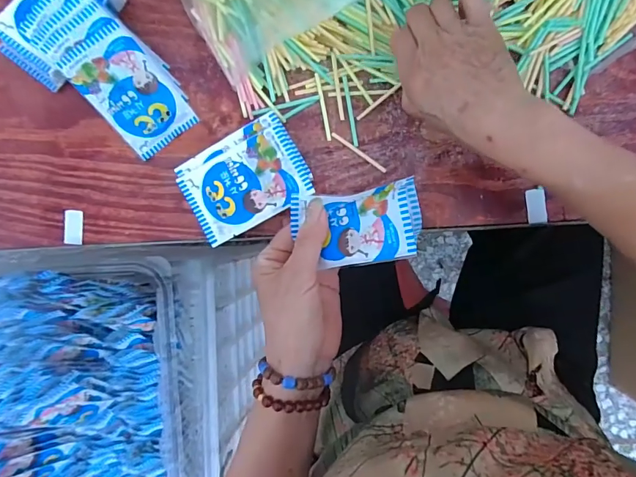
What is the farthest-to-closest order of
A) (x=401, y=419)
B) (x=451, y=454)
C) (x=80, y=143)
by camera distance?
(x=80, y=143)
(x=401, y=419)
(x=451, y=454)

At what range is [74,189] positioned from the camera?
1.362ft

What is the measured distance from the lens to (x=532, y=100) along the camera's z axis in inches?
11.06

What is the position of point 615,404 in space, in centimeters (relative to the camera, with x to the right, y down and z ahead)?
(70.1, 39.2, 94.2)

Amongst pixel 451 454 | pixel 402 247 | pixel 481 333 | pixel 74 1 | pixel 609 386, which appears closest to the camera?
pixel 451 454

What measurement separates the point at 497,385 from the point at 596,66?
30.8 centimetres

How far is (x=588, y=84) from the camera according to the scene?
357mm

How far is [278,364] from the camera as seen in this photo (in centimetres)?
30.7

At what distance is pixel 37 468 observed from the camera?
1.884ft

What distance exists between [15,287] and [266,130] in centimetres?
34.3

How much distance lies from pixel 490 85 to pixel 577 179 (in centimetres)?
9.0

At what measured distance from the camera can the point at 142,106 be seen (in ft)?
1.280

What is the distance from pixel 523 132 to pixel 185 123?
0.981ft

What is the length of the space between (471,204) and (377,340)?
0.586 feet

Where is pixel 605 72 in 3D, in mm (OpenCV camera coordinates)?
(264, -153, 354)

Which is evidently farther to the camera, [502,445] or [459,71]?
[459,71]

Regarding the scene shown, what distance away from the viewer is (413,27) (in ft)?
1.056

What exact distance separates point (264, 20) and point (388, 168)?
0.171m

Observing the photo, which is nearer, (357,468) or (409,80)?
(357,468)

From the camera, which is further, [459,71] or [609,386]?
[609,386]

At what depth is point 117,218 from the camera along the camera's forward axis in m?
0.417

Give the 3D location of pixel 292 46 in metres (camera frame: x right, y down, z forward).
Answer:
(-0.022, -0.172, 0.367)

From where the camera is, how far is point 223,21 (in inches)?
14.58
